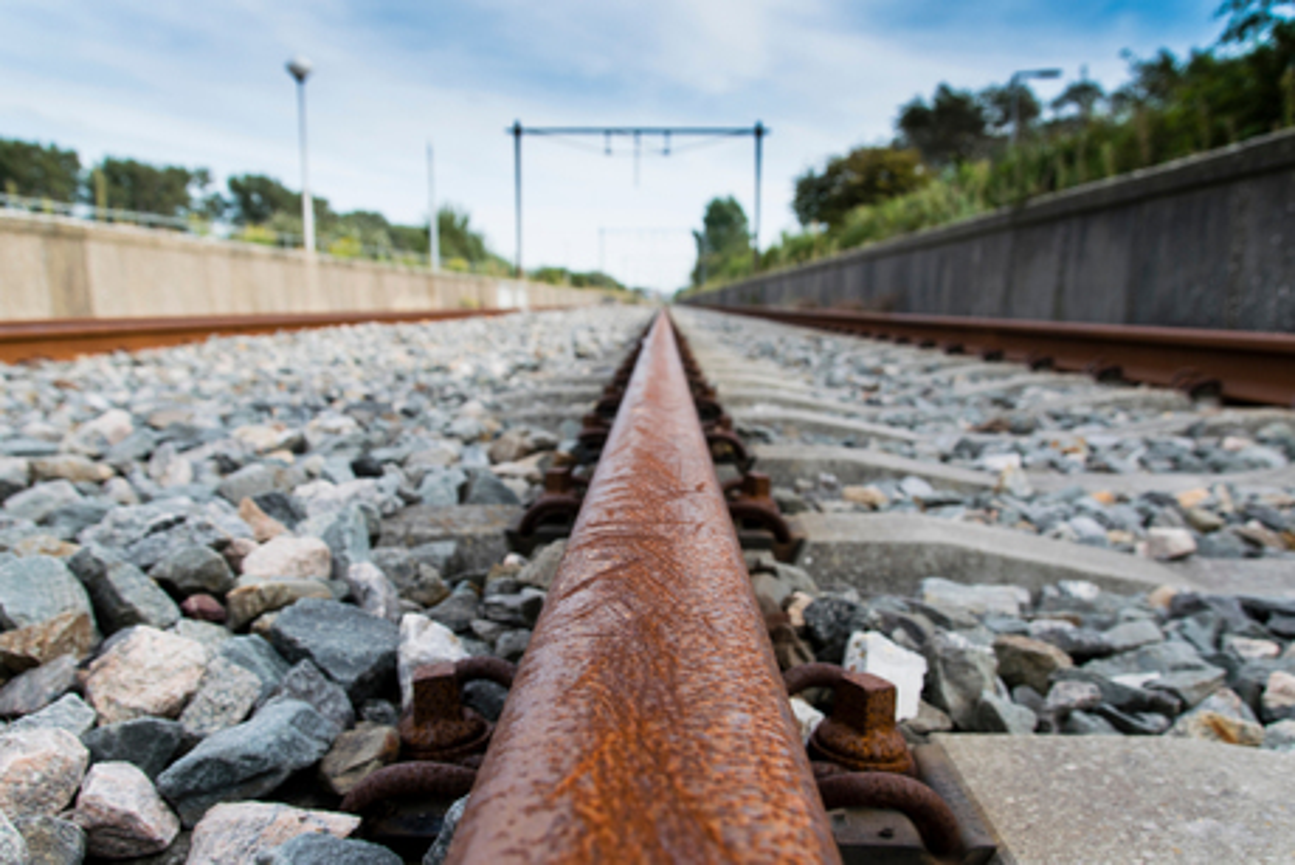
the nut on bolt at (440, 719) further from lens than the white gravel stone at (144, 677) No
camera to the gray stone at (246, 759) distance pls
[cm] ~35.0 cm
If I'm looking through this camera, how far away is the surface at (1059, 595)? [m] ~0.573 m
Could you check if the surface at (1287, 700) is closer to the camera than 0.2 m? No
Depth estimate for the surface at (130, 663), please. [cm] ~39.8 cm
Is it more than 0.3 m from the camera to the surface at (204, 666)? Yes
